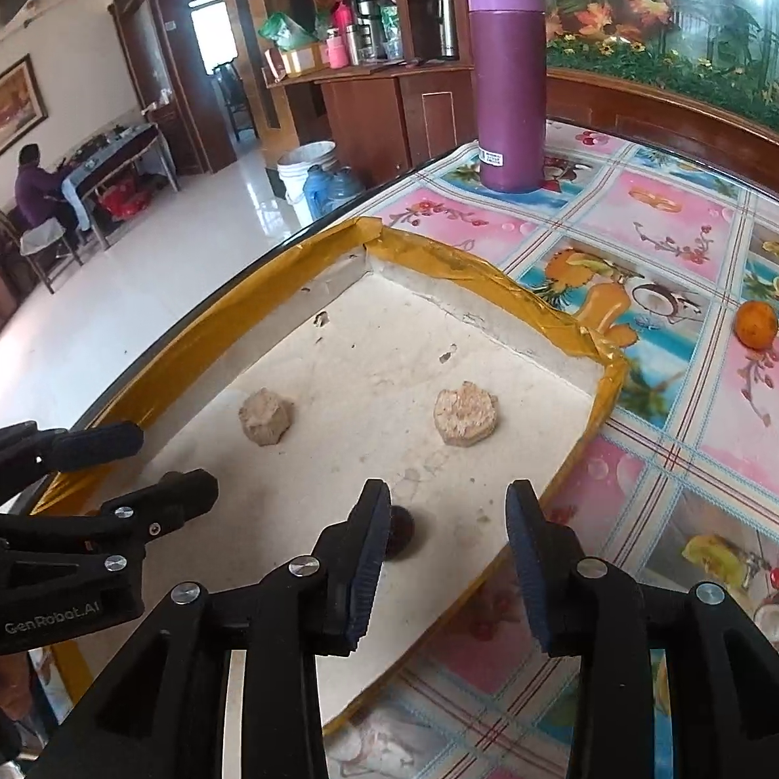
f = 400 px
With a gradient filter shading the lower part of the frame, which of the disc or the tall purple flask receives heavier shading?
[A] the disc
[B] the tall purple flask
A

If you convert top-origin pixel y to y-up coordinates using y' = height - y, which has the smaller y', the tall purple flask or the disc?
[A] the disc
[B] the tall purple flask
A

